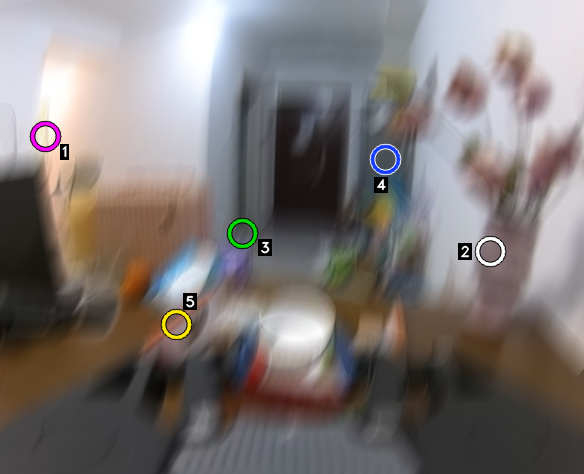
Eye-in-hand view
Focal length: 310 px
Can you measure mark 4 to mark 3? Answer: 2.19 m.
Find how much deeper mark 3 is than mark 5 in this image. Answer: 3.79 m.
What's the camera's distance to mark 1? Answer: 3.20 m.
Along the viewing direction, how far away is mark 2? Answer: 0.53 m.
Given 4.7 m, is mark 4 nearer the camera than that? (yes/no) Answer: Yes.
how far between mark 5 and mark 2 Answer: 0.59 m.
